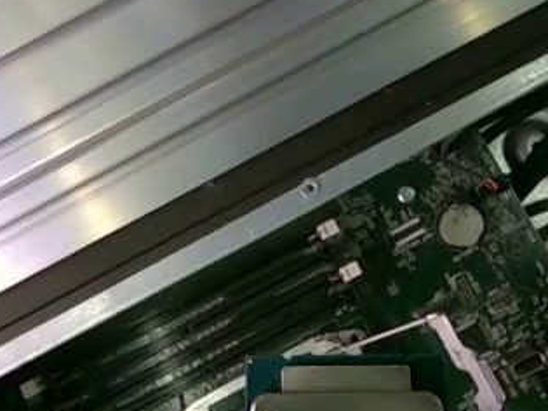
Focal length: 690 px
the spot at pixel [270, 157] depth from viewpoint (millimetres) = 172
depth reading for the spot at pixel [460, 352] (millimetres) = 311
the spot at pixel [145, 176] distance from lens (millimetres) = 357
the spot at pixel [225, 138] camera distance (millimetres) = 355
the spot at pixel [42, 32] camera distance (millimetres) = 361
distance from camera to the spot at pixel [423, 26] (millimetres) = 350
the spot at pixel [460, 352] → the spot at pixel [270, 157] length (millimetres) = 180
